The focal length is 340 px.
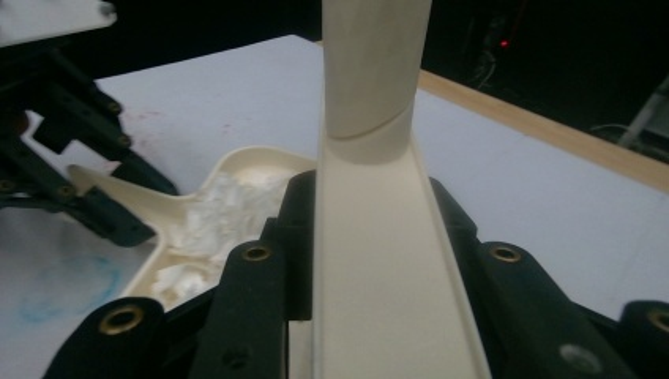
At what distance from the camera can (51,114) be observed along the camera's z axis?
187mm

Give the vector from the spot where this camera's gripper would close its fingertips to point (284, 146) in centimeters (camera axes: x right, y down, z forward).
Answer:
(-5.4, -4.6, 20.3)

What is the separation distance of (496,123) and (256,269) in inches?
14.37

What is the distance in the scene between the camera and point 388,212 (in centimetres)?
8.4

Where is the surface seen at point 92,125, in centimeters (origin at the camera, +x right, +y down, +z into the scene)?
(-13.6, -3.6, 19.2)

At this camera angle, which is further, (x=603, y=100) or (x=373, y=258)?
(x=603, y=100)

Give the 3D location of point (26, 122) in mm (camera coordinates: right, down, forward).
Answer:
(-174, -38, 192)

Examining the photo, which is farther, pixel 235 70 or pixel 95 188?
pixel 235 70

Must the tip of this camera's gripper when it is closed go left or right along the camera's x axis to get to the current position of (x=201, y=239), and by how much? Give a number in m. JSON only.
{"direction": "left", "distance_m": 0.085}

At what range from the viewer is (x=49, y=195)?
162 millimetres

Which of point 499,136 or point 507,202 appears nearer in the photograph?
point 507,202

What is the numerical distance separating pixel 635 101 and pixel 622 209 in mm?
1381

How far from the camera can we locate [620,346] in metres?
0.060

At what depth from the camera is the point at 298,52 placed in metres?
0.500

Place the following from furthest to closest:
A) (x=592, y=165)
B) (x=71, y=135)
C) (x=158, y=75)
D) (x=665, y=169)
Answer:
1. (x=158, y=75)
2. (x=665, y=169)
3. (x=592, y=165)
4. (x=71, y=135)

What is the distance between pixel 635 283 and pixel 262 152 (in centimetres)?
26.5

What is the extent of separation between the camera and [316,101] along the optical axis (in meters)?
0.386

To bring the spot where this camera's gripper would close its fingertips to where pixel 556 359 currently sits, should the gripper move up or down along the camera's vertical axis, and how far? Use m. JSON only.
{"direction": "down", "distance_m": 0.017}

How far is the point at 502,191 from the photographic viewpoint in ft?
0.921

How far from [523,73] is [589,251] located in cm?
171.4

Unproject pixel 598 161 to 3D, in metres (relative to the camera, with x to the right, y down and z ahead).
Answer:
(0.270, -0.028, 0.347)

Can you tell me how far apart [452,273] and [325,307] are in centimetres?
2.7

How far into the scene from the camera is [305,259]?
7.9 centimetres

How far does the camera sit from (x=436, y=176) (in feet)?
0.959

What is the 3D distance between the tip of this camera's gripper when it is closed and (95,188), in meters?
0.146

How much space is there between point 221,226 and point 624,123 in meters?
1.658

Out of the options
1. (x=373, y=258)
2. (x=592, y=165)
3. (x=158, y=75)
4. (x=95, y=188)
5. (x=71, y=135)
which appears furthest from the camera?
(x=158, y=75)
